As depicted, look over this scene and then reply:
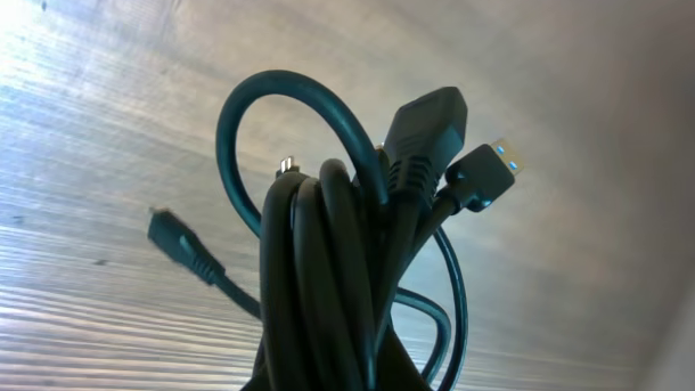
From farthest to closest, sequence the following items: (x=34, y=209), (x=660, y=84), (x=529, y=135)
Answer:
(x=660, y=84) → (x=529, y=135) → (x=34, y=209)

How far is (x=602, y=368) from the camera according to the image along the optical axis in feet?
1.937

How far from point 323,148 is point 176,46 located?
0.125m

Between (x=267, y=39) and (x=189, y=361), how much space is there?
0.257 m

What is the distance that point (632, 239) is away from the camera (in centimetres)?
53.4

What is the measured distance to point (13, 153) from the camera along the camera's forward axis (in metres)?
0.215

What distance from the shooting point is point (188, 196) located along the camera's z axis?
26.3cm

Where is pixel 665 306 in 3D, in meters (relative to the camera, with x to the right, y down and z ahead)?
(0.542, 0.188, 0.630)

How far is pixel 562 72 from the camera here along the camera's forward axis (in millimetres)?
393

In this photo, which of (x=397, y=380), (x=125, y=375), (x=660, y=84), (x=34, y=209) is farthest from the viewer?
(x=660, y=84)

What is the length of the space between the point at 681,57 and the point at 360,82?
0.464 metres

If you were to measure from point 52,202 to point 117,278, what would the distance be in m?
0.066

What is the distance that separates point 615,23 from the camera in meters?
0.409

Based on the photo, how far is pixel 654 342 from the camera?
0.646 m

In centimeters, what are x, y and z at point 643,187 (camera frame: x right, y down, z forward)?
(41.1, -1.1, 51.3)

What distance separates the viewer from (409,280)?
1.219 feet

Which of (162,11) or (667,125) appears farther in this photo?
(667,125)

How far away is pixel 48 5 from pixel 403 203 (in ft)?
0.799

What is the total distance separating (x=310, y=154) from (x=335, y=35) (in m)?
0.092

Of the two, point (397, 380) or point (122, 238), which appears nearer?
point (397, 380)

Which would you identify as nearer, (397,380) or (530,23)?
(397,380)

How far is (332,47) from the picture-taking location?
0.924 ft

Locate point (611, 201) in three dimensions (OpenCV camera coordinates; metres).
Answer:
(0.348, 0.008, 0.488)
